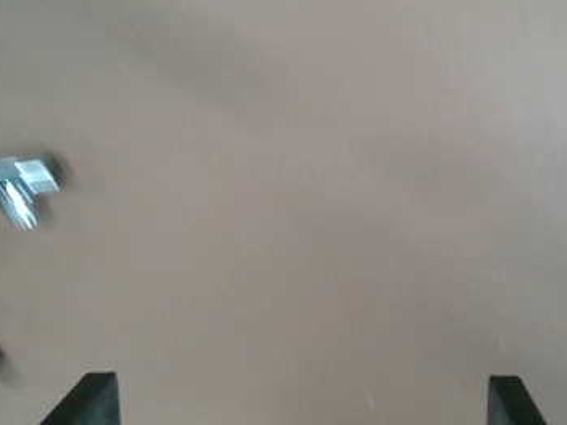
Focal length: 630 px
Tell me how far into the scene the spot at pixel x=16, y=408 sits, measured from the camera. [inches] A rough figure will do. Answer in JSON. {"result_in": 18}
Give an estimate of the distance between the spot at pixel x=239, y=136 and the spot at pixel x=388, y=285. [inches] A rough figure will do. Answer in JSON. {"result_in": 5}
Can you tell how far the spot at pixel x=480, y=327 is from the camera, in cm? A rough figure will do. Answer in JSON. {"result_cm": 40}
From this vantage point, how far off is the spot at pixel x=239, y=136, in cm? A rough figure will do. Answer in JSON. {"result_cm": 38}
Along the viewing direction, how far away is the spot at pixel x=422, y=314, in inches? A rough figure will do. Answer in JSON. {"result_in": 16}
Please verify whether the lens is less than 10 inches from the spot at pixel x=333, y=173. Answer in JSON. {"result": false}
